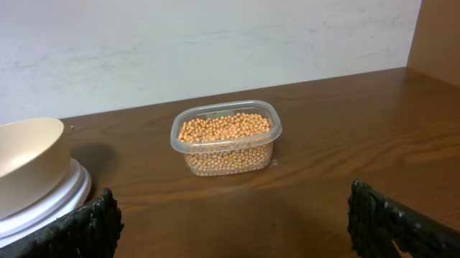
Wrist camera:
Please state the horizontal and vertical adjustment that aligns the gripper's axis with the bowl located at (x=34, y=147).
30.8 cm left, 11.0 cm down

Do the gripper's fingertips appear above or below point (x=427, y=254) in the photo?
Above

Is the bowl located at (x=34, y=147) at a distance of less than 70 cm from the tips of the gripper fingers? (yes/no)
Yes

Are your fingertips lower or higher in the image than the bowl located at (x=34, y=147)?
Lower

